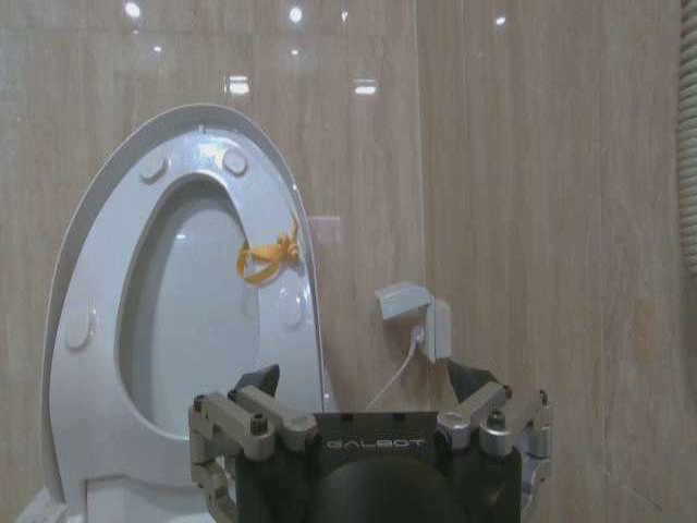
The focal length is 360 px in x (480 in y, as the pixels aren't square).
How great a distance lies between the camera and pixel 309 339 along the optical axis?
504mm

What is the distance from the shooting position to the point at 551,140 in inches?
17.11

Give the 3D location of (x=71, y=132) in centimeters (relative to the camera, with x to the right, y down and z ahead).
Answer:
(-64.0, -22.8, 80.2)

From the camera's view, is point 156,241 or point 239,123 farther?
point 239,123

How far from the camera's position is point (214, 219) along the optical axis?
1.980 feet

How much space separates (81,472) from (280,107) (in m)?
0.669

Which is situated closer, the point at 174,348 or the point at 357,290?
the point at 174,348

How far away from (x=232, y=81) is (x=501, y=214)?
0.665 meters

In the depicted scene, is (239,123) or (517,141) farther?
(239,123)

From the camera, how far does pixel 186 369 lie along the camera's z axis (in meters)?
0.568

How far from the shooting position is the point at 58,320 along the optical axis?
20.26 inches

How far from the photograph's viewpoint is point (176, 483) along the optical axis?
1.576 feet

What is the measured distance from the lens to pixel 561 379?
1.415 ft

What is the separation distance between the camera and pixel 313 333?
0.505 meters

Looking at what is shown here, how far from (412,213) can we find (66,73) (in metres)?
0.842

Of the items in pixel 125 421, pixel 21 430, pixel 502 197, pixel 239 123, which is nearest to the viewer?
pixel 125 421

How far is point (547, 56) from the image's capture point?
1.435 ft

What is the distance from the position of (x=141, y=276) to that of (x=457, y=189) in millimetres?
585

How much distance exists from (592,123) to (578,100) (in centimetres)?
3.2

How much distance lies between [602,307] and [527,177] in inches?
6.78

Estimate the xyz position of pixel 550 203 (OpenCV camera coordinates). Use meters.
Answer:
(0.252, -0.059, 0.441)

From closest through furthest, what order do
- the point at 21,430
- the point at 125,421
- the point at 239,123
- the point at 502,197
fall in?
the point at 125,421
the point at 502,197
the point at 239,123
the point at 21,430

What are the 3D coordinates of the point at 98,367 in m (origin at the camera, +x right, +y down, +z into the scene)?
(-0.356, 0.109, 0.494)
